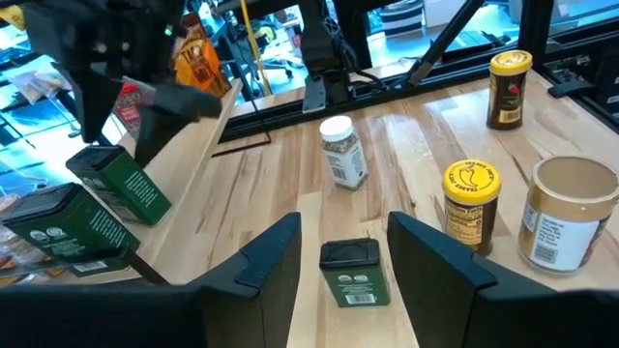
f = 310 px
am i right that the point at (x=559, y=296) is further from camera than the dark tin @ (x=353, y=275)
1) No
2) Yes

1)

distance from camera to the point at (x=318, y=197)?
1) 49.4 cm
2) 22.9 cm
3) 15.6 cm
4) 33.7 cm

1)

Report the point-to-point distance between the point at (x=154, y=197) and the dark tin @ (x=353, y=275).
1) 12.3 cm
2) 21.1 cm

2)

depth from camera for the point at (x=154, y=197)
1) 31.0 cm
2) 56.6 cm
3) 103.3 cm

1)

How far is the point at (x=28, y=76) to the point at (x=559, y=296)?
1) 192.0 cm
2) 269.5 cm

2)

